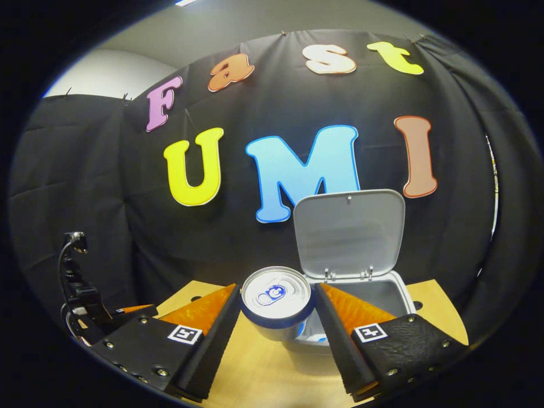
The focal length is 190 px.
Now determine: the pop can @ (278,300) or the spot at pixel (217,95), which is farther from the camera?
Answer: the spot at pixel (217,95)
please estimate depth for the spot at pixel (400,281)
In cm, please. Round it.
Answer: 23 centimeters
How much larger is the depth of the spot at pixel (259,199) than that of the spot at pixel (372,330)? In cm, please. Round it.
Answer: 50 centimeters
